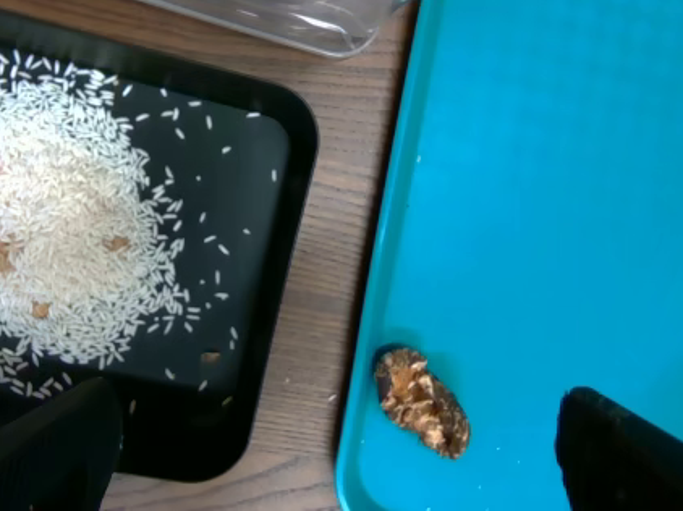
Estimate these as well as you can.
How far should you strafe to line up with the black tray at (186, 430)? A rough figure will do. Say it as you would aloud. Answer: Left eight centimetres.
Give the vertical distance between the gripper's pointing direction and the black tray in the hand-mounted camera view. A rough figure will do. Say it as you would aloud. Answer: Down fourteen centimetres.
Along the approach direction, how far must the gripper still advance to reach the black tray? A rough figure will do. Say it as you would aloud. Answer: Twelve centimetres.
